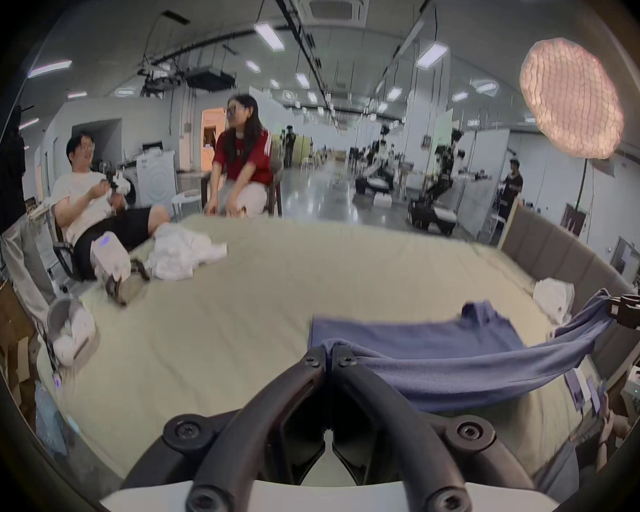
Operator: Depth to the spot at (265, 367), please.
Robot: 0.33 meters.
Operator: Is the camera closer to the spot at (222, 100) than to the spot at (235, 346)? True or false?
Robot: false
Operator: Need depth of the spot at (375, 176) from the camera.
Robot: I'd estimate 3.96 meters.
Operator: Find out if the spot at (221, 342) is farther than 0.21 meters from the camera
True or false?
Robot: true
